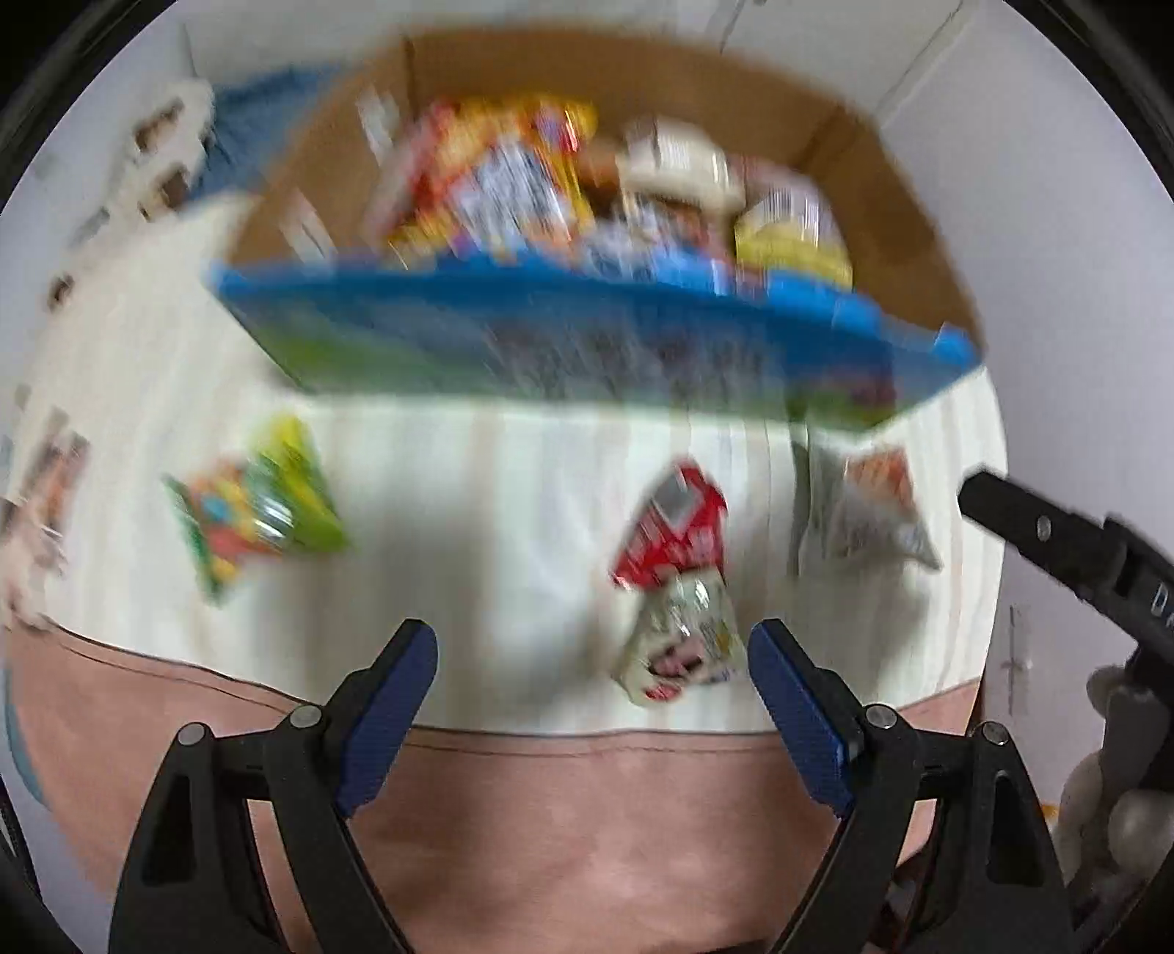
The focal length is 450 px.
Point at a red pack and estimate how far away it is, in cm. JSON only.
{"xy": [674, 538], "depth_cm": 18.9}
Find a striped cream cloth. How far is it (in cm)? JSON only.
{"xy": [486, 518], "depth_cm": 20.3}
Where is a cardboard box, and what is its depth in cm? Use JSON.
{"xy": [344, 323], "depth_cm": 13.2}
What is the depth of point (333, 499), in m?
0.191
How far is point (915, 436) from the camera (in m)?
0.252
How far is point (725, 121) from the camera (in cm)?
23.7
